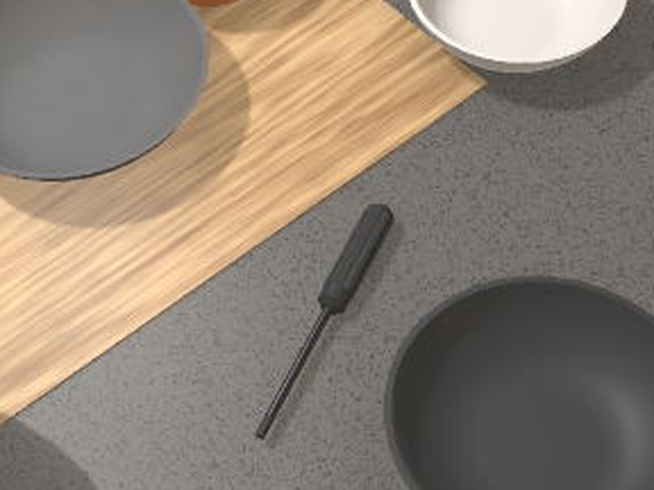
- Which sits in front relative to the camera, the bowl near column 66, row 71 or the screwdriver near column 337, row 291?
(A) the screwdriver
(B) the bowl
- (A) the screwdriver
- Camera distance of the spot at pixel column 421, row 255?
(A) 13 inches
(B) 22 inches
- (B) 22 inches
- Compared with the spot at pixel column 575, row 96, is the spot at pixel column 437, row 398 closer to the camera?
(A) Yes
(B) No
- (A) Yes
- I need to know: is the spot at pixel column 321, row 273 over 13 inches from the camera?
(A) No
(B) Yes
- (B) Yes
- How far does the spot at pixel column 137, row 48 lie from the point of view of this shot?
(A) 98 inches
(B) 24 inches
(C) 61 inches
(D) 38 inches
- (B) 24 inches
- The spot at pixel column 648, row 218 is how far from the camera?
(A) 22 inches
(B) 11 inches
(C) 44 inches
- (A) 22 inches
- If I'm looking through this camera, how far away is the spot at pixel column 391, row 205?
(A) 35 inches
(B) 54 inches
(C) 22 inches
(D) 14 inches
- (C) 22 inches
